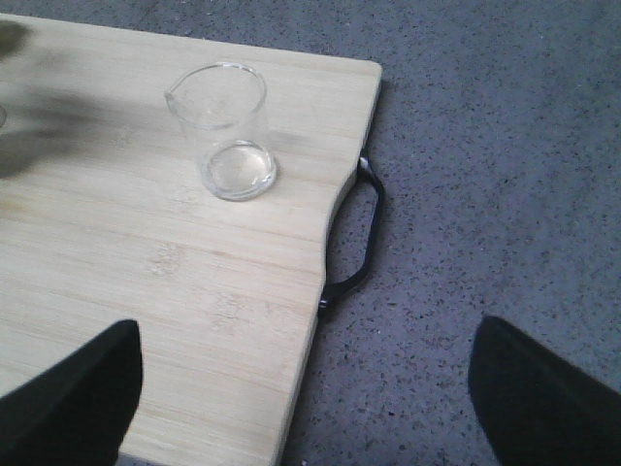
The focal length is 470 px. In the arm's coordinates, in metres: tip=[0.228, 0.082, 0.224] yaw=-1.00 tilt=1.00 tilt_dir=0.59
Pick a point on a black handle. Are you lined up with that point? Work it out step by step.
Black handle: pixel (375, 222)
Where the gripper would land if it went straight down: (324, 451)
Gap right in the image ≈ 0.034 m
Gap up in the image ≈ 0.115 m
Image right, in the arm's axes = (cos(yaw), sin(yaw)) = (cos(-1.00), sin(-1.00)) = (0.540, -0.841)
Image up, in the arm's axes = (-sin(yaw), cos(yaw)) = (0.841, 0.540)
Move = gap right × image right + gap up × image up = 0.034 × (0.540, -0.841) + 0.115 × (0.841, 0.540) = (0.115, 0.034) m
Target = tip + move = (0.228, 0.082) + (0.115, 0.034) = (0.343, 0.116) m
Length of the move = √(0.115² + 0.034²) = 0.120 m
Lined up (within 0.02 m)? 0.120 ≥ 0.02, so no
